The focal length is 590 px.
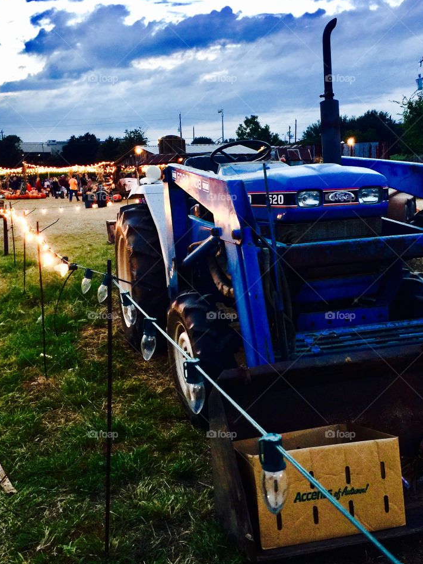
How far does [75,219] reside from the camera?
18.9m

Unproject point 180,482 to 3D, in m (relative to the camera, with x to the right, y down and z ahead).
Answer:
(-0.18, 1.14, 3.35)

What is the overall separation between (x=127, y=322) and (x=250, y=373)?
2.87 metres

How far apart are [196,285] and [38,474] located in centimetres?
190

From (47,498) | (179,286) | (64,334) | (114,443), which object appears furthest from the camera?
(64,334)

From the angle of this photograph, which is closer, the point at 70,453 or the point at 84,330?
the point at 70,453

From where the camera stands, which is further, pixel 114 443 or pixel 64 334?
pixel 64 334

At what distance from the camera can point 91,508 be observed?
3.11 meters

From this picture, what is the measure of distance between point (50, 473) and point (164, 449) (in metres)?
0.70

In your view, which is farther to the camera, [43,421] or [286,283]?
[43,421]

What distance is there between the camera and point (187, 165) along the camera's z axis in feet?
16.8

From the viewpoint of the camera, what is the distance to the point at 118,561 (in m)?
2.66

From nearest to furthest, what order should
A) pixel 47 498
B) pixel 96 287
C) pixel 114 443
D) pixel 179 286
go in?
pixel 47 498
pixel 114 443
pixel 179 286
pixel 96 287

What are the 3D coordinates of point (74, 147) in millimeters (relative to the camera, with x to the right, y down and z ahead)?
(-16378, -16027, 70370)

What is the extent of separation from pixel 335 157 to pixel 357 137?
168 feet

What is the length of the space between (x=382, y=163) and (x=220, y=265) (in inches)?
53.0

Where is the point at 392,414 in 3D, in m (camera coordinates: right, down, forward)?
(0.98, 0.72, 3.20)

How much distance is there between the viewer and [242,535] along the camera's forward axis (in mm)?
2516

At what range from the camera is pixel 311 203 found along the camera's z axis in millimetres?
3667

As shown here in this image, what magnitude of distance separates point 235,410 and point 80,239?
1112 centimetres

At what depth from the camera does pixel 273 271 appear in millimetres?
3411

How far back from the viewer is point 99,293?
3.45 meters

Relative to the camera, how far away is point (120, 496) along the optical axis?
127 inches
